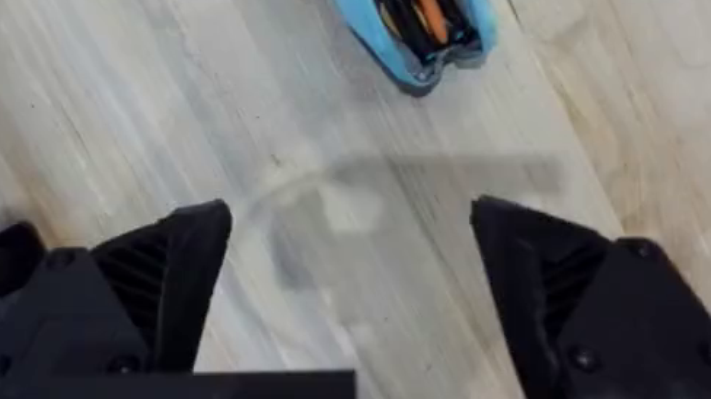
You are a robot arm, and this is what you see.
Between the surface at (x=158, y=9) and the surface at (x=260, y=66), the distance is 89 mm.
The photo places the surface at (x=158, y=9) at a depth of 396 mm.
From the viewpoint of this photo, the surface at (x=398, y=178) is 409 mm away.
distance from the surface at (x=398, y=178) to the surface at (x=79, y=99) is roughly 254 mm
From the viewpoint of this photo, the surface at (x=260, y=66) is 400 mm away.
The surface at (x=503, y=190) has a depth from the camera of 408 mm.
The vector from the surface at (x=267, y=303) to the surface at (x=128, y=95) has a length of 195 mm.
